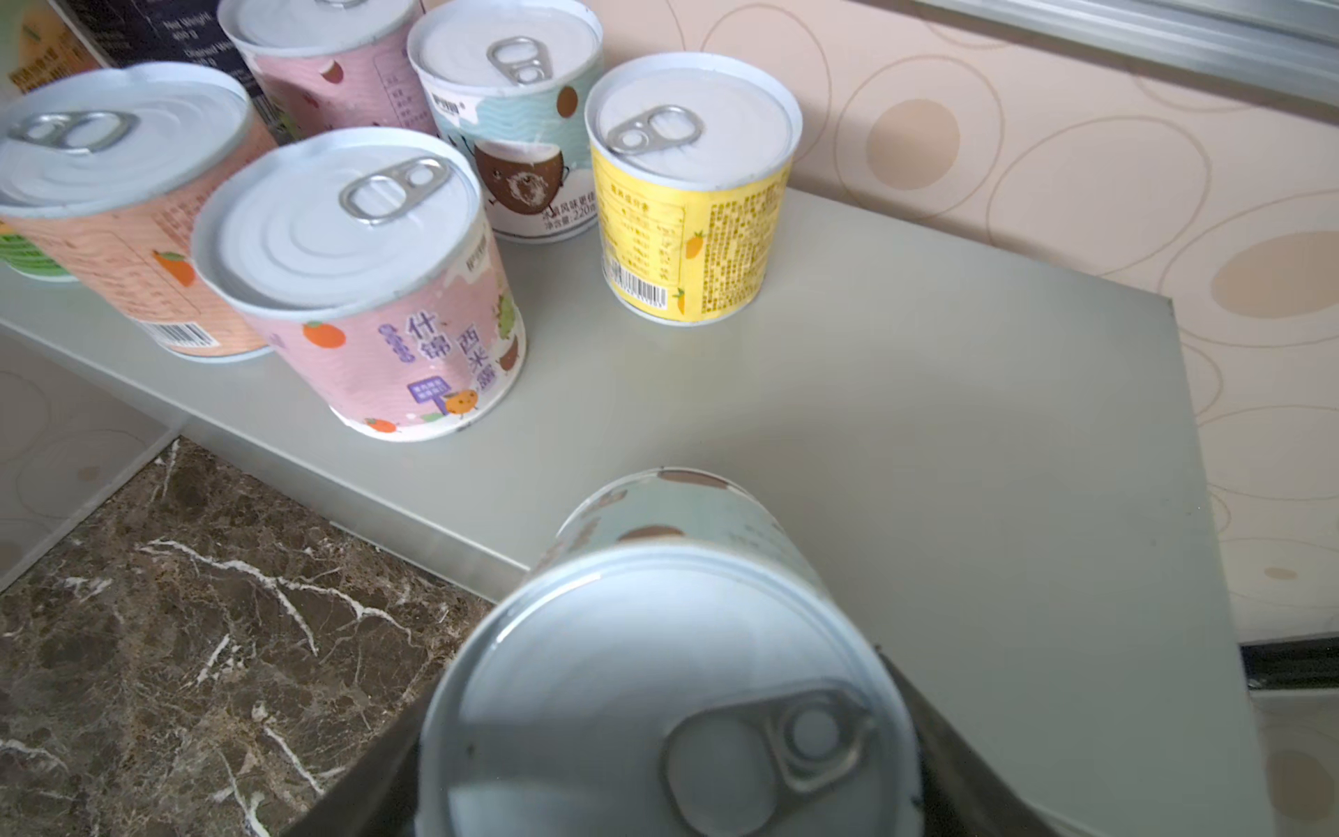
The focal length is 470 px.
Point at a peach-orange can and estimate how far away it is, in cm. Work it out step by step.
Position in the image: (123, 146)
Endpoints: (130, 319), (139, 64)
Size in the image = sqrt((139 - 130)^2 + (319 - 64)^2) = 255 px
True size: about 8.2 cm
Depth = focal length * true size / size in the image = 470 * 8.2 / 255 = 15.1 cm
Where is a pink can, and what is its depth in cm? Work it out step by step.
Position in the image: (346, 248)
Endpoints: (289, 364), (476, 178)
Size in the image = sqrt((476 - 289)^2 + (364 - 178)^2) = 264 px
True size: about 7.3 cm
Depth = focal length * true size / size in the image = 470 * 7.3 / 264 = 13.0 cm
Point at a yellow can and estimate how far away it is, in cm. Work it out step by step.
Position in the image: (690, 120)
Endpoints: (597, 199), (788, 176)
Size in the image = sqrt((788 - 597)^2 + (199 - 176)^2) = 192 px
True size: about 6.6 cm
Depth = focal length * true size / size in the image = 470 * 6.6 / 192 = 16.2 cm
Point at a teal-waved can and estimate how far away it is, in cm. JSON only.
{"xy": [509, 62], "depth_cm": 17.7}
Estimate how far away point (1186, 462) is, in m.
0.17
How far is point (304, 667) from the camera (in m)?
0.44
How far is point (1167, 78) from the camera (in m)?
0.24
